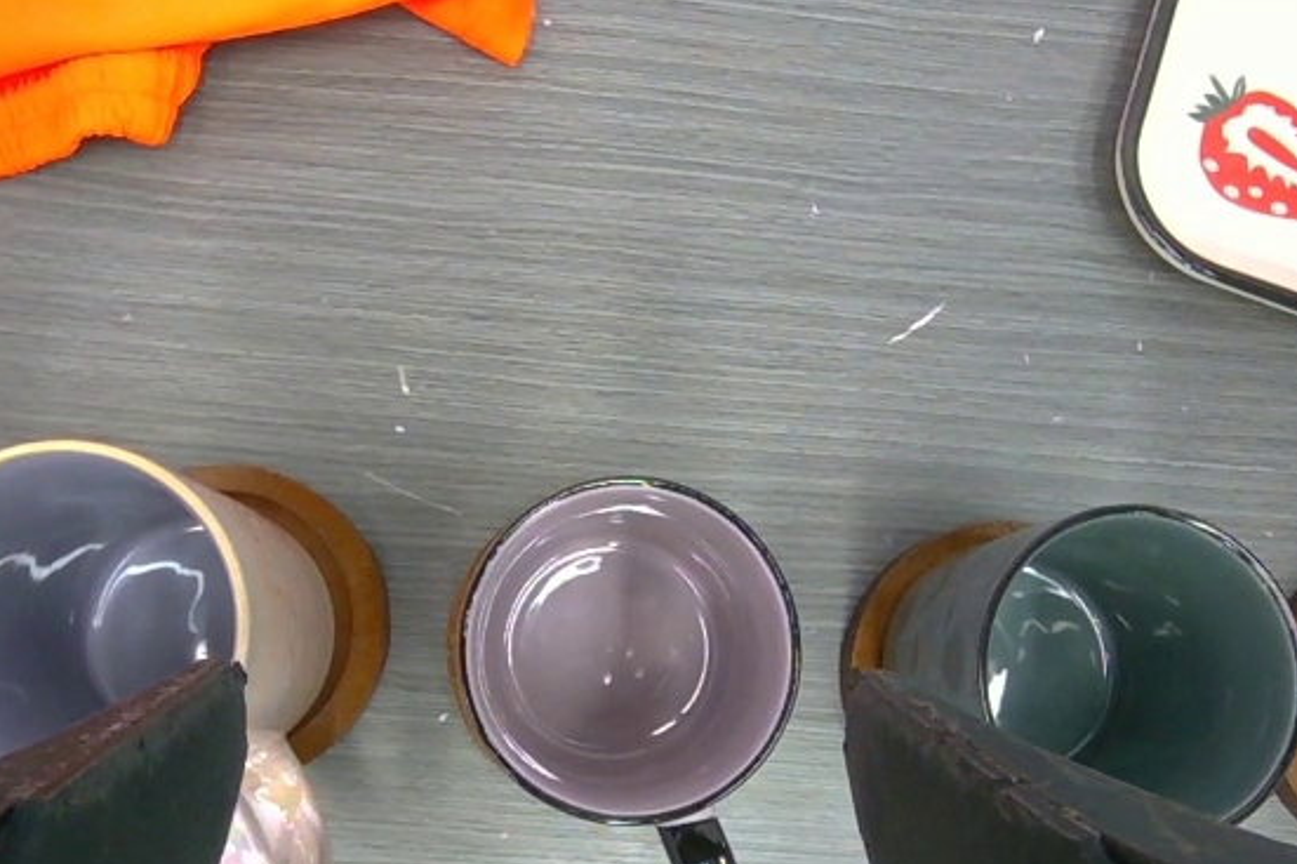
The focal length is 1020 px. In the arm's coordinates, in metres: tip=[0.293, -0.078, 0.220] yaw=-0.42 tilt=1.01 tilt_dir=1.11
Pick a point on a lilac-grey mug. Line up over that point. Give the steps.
Lilac-grey mug: pixel (624, 610)
Going straight down, the gripper lands at: (520, 695)
Gap right in the image ≈ 0.035 m
Gap up in the image ≈ 0.029 m
Image right, in the arm's axes = (cos(yaw), sin(yaw)) = (cos(-0.42), sin(-0.42)) = (0.913, -0.408)
Image up, in the arm's axes = (-sin(yaw), cos(yaw)) = (0.408, 0.913)
Move = gap right · image right + gap up · image up = 0.035 · (0.913, -0.408) + 0.029 · (0.408, 0.913) = (0.044, 0.012) m
Goal = tip + move = (0.293, -0.078) + (0.044, 0.012) = (0.337, -0.066) m
Distance to move = √(0.044² + 0.012²) = 0.046 m
Lined up to begin with (within 0.02 m)? 0.046 ≥ 0.02, so no
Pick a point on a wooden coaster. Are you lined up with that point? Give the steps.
Wooden coaster: pixel (356, 639)
Going straight down, the gripper lands at: (520, 695)
Gap right in the image ≈ -0.055 m
Gap up in the image ≈ 0.019 m
Image right, in the arm's axes = (cos(yaw), sin(yaw)) = (cos(-0.42), sin(-0.42)) = (0.913, -0.408)
Image up, in the arm's axes = (-sin(yaw), cos(yaw)) = (0.408, 0.913)
Move = gap right · image right + gap up · image up = -0.055 · (0.913, -0.408) + 0.019 · (0.408, 0.913) = (-0.042, 0.040) m
Goal = tip + move = (0.293, -0.078) + (-0.042, 0.040) = (0.251, -0.038) m
Distance to move = √((-0.042)² + 0.040²) = 0.058 m
Lined up (within 0.02 m)? 0.058 ≥ 0.02, so no
